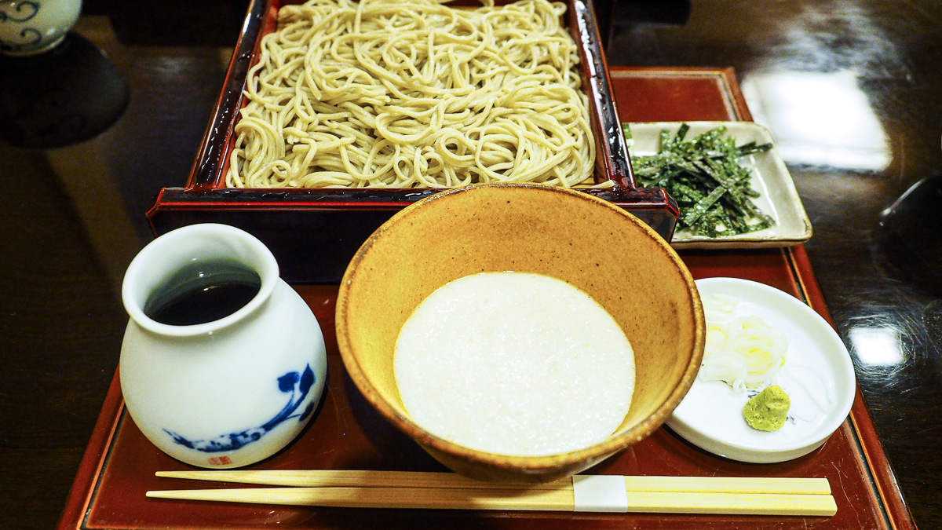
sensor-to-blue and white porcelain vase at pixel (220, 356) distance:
0.22 metres
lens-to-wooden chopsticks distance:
0.25 metres
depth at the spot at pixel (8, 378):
0.31 metres
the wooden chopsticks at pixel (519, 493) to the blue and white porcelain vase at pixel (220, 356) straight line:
0.11 metres
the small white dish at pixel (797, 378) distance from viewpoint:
0.28 metres
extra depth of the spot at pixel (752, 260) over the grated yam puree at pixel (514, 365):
0.10 metres
